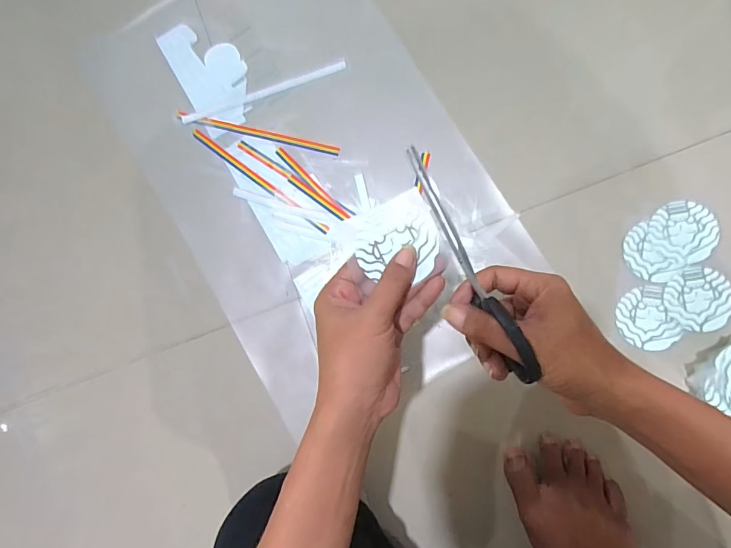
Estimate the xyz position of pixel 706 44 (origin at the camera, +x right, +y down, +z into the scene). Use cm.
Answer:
(36.7, -24.6, 45.8)

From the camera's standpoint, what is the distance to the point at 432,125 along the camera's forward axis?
0.50 metres

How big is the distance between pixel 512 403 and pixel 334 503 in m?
0.25

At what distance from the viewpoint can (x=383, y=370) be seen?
12.67 inches

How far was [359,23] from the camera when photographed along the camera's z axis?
0.52 metres

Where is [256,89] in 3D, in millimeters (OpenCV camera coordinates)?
(-139, -236, 544)

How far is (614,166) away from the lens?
19.12 inches

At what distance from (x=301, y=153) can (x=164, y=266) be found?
0.23 metres

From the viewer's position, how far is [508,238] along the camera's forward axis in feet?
1.57

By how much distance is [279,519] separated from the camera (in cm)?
30.4

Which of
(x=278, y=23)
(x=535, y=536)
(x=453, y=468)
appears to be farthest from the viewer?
(x=278, y=23)

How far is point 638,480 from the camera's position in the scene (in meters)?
0.45

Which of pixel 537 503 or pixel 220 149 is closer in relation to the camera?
pixel 537 503

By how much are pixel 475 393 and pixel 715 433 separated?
0.746ft

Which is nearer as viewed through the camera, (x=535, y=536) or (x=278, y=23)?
(x=535, y=536)

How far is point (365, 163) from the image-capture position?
0.52 meters

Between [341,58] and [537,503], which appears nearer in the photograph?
[537,503]

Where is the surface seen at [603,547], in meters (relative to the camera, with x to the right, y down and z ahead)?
(0.227, 0.260, 0.405)

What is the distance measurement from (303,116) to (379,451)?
413 millimetres

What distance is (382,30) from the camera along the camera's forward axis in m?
0.51

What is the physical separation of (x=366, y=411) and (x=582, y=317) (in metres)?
0.18

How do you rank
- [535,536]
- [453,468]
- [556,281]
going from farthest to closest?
[453,468] → [535,536] → [556,281]

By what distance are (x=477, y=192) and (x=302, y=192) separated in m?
0.21
